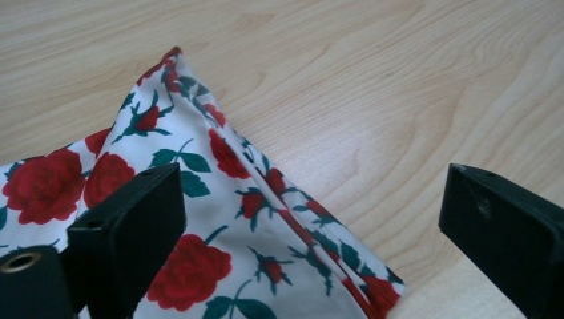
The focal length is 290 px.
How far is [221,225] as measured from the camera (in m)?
0.131

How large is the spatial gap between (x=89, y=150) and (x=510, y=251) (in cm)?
18.6

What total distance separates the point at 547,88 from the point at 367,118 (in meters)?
0.148

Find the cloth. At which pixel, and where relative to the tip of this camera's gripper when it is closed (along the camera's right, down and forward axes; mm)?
[200, 219], offset (-48, 21, 20)

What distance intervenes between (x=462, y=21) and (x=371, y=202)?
0.211 m

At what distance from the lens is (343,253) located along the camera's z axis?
0.141 metres

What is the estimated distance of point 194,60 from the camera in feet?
0.761

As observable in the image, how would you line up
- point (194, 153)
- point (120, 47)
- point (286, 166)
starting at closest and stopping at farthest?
point (194, 153) < point (286, 166) < point (120, 47)

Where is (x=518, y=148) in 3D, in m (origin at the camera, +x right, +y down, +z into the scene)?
(0.160, -0.008, 0.193)

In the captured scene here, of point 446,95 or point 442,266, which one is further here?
point 446,95

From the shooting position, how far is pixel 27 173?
0.146 metres

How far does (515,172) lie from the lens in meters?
0.184

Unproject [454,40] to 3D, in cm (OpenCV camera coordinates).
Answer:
(15.1, -10.4, 25.0)

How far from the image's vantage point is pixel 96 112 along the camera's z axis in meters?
0.204

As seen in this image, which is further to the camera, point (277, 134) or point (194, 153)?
point (277, 134)

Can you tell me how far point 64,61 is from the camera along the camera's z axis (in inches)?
9.03

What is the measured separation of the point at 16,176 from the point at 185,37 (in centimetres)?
16.0

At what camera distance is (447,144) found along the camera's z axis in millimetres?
195
